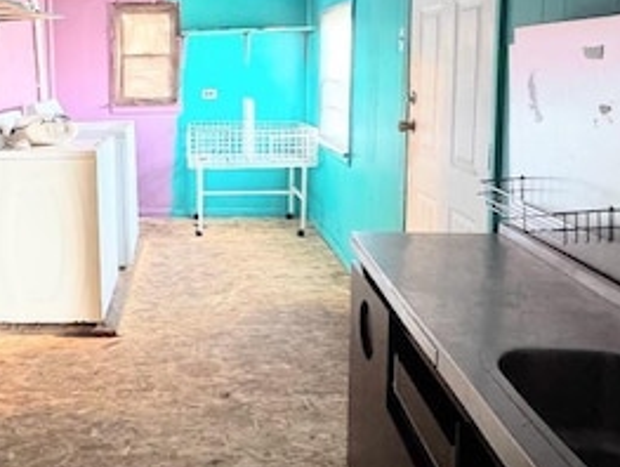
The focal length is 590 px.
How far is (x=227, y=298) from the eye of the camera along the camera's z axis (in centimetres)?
384

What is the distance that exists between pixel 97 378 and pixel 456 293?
1.85 meters

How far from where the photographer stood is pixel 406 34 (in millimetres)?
3179

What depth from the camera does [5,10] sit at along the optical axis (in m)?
3.08

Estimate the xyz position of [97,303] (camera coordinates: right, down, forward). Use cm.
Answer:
(-118, 38, 321)

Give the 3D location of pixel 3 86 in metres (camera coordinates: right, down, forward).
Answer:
(-2.15, -1.02, 3.72)

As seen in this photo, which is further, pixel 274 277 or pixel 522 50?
pixel 274 277

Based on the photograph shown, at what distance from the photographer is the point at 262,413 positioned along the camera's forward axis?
2.64m

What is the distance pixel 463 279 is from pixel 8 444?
70.1 inches

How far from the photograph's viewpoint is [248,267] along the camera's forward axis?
441 centimetres

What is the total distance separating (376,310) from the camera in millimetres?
1737

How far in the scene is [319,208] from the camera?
530cm

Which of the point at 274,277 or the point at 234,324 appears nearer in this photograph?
the point at 234,324

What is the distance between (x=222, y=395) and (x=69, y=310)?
1.09 meters

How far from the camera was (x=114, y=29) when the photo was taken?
16.5 ft

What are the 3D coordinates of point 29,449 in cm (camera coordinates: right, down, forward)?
(-108, 81, 225)

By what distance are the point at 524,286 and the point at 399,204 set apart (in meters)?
1.70

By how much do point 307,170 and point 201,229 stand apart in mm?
1125

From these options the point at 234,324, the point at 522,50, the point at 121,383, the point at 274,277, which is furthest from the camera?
the point at 274,277

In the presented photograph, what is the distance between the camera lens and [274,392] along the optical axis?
9.20ft

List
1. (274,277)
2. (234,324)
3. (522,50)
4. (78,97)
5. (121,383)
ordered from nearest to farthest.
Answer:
1. (522,50)
2. (121,383)
3. (234,324)
4. (274,277)
5. (78,97)

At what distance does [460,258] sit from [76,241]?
82.0 inches

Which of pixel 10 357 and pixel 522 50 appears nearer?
pixel 522 50
